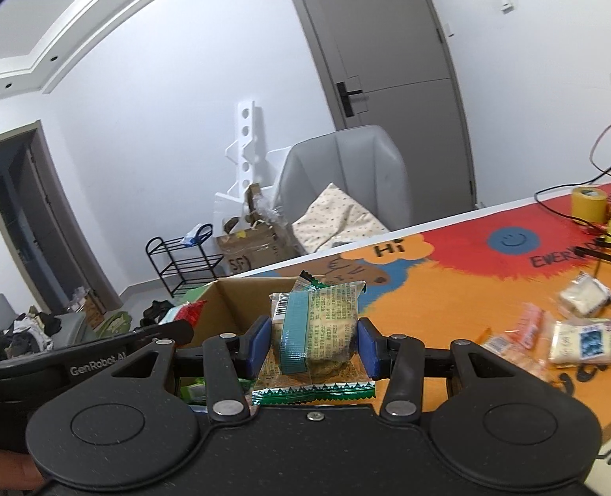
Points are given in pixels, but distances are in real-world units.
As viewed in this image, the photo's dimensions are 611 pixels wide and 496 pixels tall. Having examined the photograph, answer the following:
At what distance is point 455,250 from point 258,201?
1.54 meters

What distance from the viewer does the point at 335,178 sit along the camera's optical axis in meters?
1.10

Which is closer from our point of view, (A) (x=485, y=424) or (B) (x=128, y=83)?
(A) (x=485, y=424)

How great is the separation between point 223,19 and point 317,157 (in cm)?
140.9

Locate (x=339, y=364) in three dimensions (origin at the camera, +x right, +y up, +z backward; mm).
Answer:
(15, -50, -121)

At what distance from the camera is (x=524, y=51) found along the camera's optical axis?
2.414 feet

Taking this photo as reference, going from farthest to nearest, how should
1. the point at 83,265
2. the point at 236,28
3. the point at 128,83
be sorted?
the point at 83,265
the point at 128,83
the point at 236,28

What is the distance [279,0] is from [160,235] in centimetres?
202.9

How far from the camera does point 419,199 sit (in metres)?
1.96

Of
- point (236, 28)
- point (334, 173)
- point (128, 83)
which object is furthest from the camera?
point (128, 83)

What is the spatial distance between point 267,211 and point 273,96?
768mm

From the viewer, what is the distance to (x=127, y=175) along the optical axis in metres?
2.07

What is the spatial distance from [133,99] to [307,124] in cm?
137.7

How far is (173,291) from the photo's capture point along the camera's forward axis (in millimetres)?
2387

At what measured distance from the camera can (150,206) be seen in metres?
2.18

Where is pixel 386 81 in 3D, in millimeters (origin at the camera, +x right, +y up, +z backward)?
(510, 1068, -1625)

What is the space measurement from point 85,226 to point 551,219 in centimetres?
312.8

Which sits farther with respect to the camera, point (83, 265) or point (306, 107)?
point (83, 265)

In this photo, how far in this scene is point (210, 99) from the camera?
5.826 ft

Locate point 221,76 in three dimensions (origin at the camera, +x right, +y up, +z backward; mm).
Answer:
(-577, 1156, -1699)

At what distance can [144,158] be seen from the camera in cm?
199.5

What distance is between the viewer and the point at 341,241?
40.10 inches

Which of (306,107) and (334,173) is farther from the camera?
(306,107)
